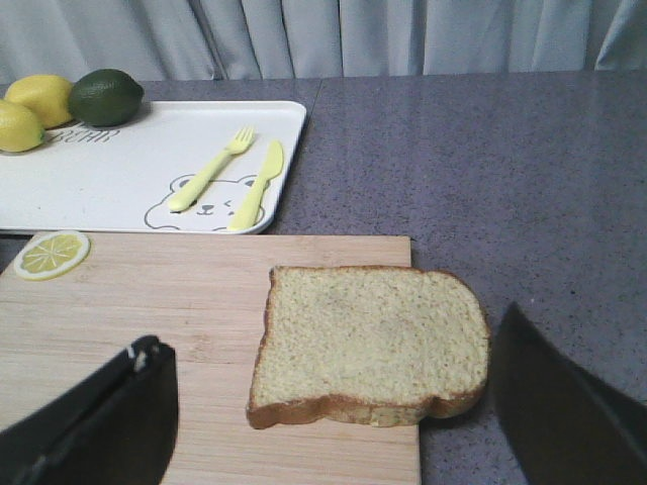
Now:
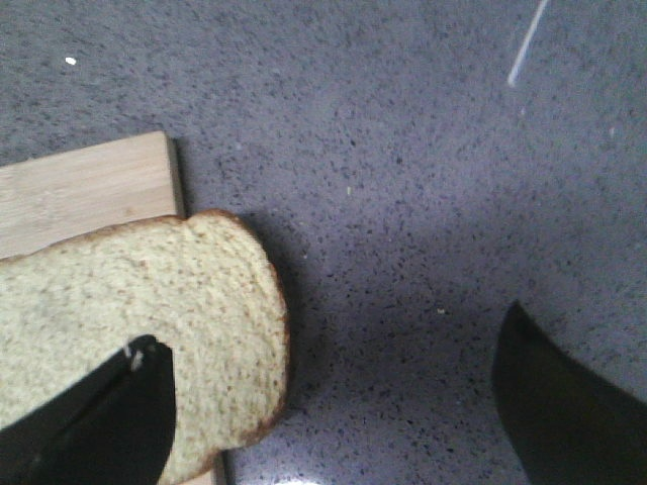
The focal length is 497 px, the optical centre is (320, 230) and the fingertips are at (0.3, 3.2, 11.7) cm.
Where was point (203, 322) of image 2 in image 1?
[432, 325]
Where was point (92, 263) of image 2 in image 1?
[364, 280]
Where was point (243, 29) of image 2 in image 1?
[462, 204]
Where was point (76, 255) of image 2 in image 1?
[355, 274]
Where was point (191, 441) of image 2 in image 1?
[416, 386]
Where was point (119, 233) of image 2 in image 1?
[383, 270]
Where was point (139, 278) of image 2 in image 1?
[392, 294]
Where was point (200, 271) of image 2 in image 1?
[433, 299]
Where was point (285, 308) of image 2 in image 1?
[489, 333]
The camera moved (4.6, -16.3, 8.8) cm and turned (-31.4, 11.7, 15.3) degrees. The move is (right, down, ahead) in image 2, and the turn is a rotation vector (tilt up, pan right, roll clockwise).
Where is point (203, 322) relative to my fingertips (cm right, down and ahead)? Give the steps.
In image 1: (432, 325)
Lens distortion: small
Corrected for the turn = (432, 325) rotated by (31.4, -11.7, -15.3) degrees = (314, 26)
Parallax in y = 26 - 322 = -296 px
Pixels from centre = 26 - 230 = -204 px
Depth = (focal length * move down - pixels from centre * move ahead) / parallax = (497 * (-16.3) - (-204) * 8.8) / (-296) = (-8101.1 - (-1795.2)) / (-296) = -6305.9 / (-296) = 21.3 cm
Right of the camera = (x - centre x) * depth / focal length = (203 - 320) * 21.3 / 497 = -5.0 cm
Down from the camera = (y - centre y) * depth / focal length = (322 - 230) * 21.3 / 497 = 3.9 cm
Offset = (right, down, depth) - fingertips = (-5.0, 3.9, 21.3) - (0.3, 3.2, 11.7) = (-5.3, 0.7, 9.6) cm
Between the fingers? no
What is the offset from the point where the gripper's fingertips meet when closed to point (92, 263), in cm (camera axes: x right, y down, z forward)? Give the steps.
In image 1: (364, 280)
Lens distortion: small
Corrected for the turn = (364, 280) rotated by (31.4, -11.7, -15.3) degrees = (233, -7)
Parallax in y = -7 - 263 = -270 px
Pixels from centre = -7 - 230 = -237 px
Depth = (focal length * move down - pixels from centre * move ahead) / parallax = (497 * (-16.3) - (-237) * 8.8) / (-270) = (-8101.1 - (-2085.6)) / (-270) = -6015.5 / (-270) = 22.3 cm
Right of the camera ~ -10.1 cm
Down from the camera ~ 1.4 cm
Offset = (right, down, depth) - fingertips = (-10.1, 1.4, 22.3) - (0.3, 3.2, 11.7) = (-10.4, -1.8, 10.6) cm
Between the fingers? no
